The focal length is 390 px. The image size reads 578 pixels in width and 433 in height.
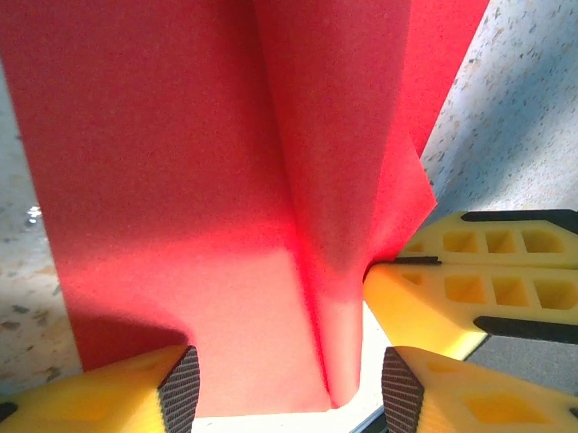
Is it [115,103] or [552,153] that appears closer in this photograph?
[115,103]

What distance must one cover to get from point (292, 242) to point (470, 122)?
0.251 ft

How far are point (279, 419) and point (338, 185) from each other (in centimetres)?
13.2

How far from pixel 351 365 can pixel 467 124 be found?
94 millimetres

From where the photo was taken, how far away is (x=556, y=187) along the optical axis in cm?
30.0

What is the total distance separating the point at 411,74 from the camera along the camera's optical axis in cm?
8.9

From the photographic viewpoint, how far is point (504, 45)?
0.373ft

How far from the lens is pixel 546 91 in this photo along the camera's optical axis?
0.16 meters

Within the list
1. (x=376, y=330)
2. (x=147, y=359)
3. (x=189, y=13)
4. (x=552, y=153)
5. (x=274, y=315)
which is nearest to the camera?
(x=189, y=13)

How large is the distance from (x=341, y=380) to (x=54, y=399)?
113 millimetres

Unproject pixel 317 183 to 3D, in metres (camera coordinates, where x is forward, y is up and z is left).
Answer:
(0.077, 0.006, -0.006)

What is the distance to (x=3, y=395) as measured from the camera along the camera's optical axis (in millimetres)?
64

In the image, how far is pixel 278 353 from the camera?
12.6 centimetres

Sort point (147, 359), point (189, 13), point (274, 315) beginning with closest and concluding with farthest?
1. point (189, 13)
2. point (147, 359)
3. point (274, 315)

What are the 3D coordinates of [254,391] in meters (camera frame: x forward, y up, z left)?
(0.131, -0.059, 0.012)

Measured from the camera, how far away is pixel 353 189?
8.0 centimetres

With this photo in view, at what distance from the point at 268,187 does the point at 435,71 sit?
0.173ft

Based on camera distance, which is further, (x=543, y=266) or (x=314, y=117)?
(x=543, y=266)

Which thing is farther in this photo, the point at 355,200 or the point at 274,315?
the point at 274,315

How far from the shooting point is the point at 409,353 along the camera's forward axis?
0.268 ft

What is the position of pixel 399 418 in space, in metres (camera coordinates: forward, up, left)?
(0.080, -0.042, -0.023)

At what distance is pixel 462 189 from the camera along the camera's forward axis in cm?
15.9

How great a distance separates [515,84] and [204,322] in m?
0.13
